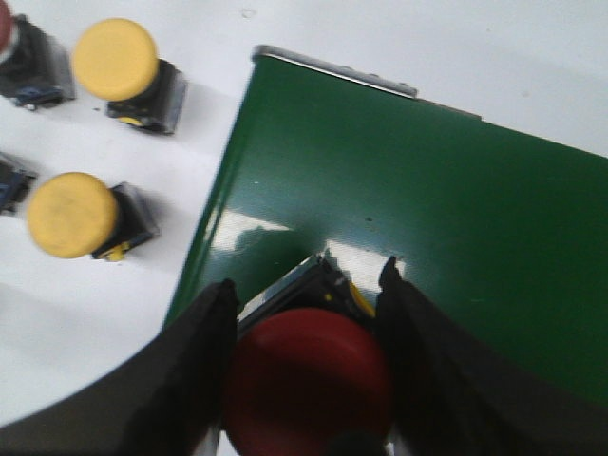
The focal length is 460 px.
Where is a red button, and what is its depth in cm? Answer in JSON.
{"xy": [309, 379], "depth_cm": 9.9}
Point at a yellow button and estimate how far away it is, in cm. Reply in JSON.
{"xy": [115, 59], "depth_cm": 21.2}
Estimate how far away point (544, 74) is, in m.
0.294
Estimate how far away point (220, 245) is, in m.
0.211
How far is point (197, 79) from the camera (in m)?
0.287
